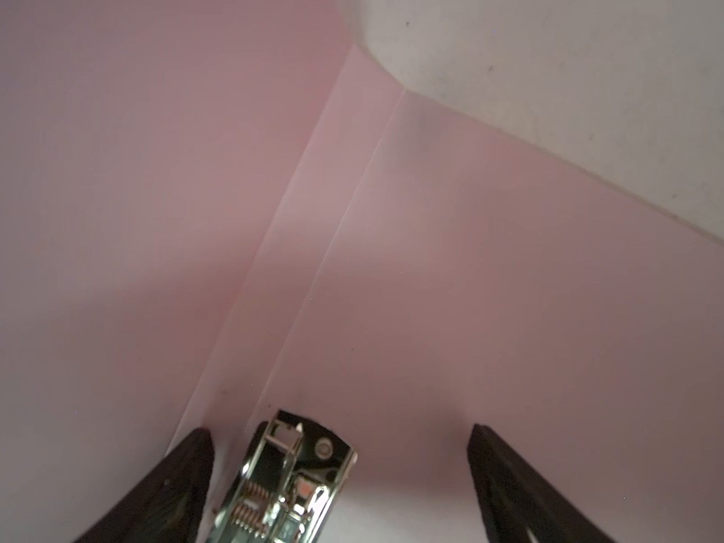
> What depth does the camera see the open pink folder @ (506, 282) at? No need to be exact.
About 101mm from the camera.
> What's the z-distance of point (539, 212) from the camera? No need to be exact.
It's 102mm away.
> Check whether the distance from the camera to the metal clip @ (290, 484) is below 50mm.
no
